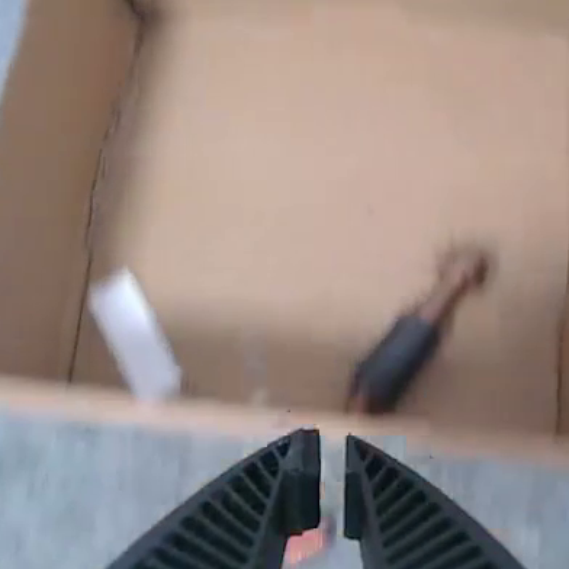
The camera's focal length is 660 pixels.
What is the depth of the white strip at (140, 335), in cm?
25.2
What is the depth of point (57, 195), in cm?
22.8
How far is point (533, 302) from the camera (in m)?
0.24
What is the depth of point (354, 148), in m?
0.26
